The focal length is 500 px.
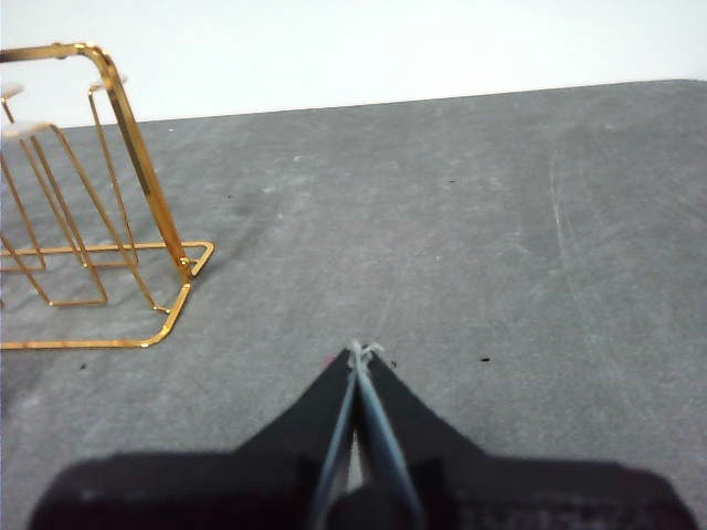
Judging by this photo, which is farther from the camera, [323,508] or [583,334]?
[583,334]

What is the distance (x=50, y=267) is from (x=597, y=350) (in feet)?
1.374

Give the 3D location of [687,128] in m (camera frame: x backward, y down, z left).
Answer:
(-0.543, -0.147, -0.354)

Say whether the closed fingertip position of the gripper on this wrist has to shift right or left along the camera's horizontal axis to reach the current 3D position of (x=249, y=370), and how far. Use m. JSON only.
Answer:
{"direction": "left", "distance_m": 0.069}

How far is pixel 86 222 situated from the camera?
1.592 ft

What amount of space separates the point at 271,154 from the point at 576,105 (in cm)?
39.1

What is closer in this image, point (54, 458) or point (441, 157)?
point (54, 458)

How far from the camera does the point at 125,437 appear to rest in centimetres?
26.6

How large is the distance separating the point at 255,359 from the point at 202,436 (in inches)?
2.26

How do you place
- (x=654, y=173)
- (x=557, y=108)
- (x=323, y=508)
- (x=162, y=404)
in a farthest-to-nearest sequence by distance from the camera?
1. (x=557, y=108)
2. (x=654, y=173)
3. (x=162, y=404)
4. (x=323, y=508)

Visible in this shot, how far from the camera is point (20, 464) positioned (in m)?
0.257

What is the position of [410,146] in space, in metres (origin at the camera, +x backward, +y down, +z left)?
(-0.576, -0.136, -0.056)

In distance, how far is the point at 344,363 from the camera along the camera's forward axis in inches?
4.60

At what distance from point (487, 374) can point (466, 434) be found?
42mm

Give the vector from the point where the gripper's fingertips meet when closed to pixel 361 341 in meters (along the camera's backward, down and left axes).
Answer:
(-0.186, 0.019, 0.001)

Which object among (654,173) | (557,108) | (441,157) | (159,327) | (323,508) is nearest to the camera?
(323,508)

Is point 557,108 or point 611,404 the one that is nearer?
point 611,404

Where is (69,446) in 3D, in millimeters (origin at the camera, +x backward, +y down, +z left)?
(-263, 97, 155)

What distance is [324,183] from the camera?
1.671 feet

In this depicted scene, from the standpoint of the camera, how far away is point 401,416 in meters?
0.092

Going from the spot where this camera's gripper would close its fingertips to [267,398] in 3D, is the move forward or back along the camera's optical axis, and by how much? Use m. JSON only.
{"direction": "forward", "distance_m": 0.156}

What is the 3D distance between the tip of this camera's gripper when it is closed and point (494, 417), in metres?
0.156

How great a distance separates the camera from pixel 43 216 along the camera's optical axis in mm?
502

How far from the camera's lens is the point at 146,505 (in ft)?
0.171

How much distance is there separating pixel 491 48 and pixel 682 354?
534 millimetres

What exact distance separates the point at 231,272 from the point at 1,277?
0.643 feet

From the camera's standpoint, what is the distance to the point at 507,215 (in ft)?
1.384
